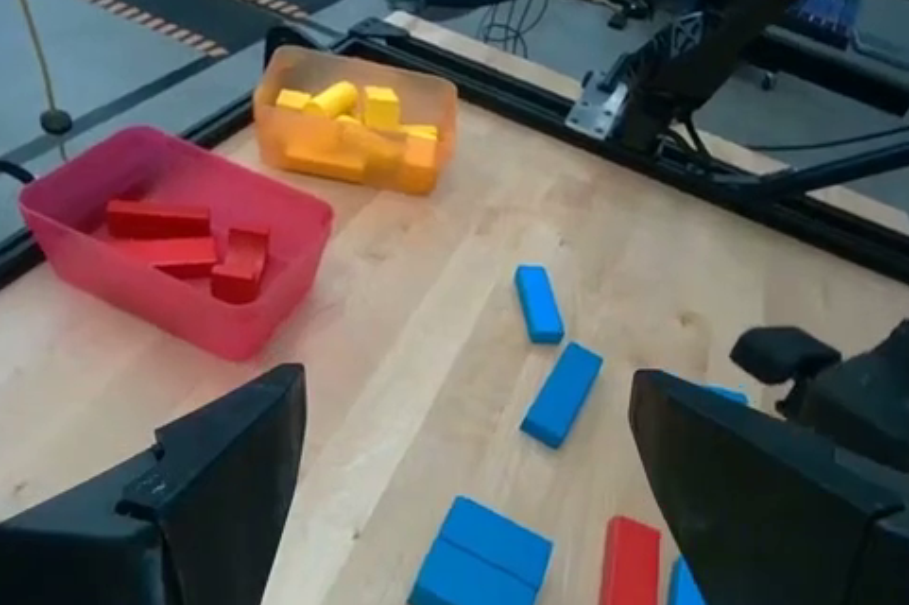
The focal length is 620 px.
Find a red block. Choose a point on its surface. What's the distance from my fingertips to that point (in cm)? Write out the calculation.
Where the fingertips would meet: pixel (468, 402), depth ≈ 11.0 cm
Red block: pixel (630, 545), depth ≈ 37.3 cm
Forward = object depth - fingertip depth = 37.3 - 11.0 = 26.3 cm
Right of the fingertips ≈ 12.4 cm
Down from the fingertips ≈ 13.4 cm
Straight-line distance = sqrt(forward^2 + right^2 + down^2) = sqrt(26.3^2 + 12.4^2 + 13.4^2) = 32.0 cm
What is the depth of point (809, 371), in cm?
36.2
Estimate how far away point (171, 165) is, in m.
0.484
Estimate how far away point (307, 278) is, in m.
0.450
